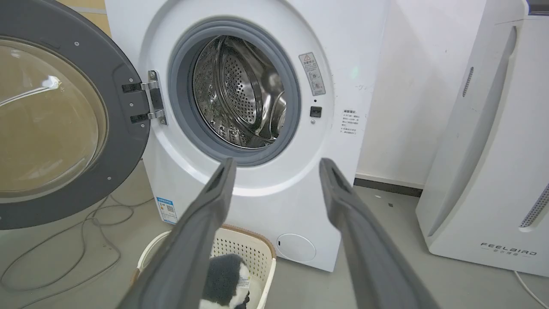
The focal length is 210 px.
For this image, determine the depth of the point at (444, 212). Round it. It's about 0.62 metres away.
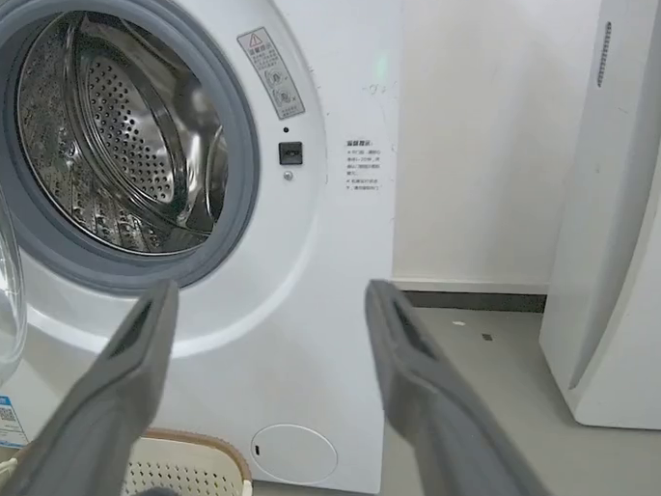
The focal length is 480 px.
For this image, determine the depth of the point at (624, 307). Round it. It's about 0.66 metres away.
